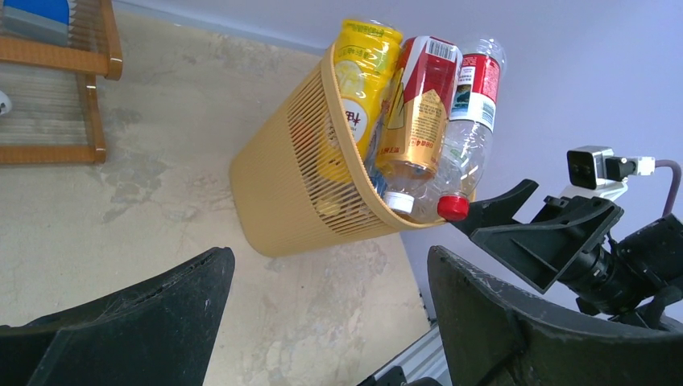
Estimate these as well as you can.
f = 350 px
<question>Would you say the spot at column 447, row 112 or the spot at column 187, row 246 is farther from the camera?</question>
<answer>The farther one is the spot at column 187, row 246.</answer>
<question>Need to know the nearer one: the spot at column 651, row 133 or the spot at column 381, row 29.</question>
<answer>The spot at column 381, row 29.</answer>
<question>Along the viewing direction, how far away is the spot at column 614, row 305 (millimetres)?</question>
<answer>Roughly 364 mm from the viewpoint.</answer>
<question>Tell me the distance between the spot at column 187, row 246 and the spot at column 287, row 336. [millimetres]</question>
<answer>That's roughly 213 mm.</answer>
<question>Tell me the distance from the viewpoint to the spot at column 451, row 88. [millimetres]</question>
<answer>About 354 mm.</answer>
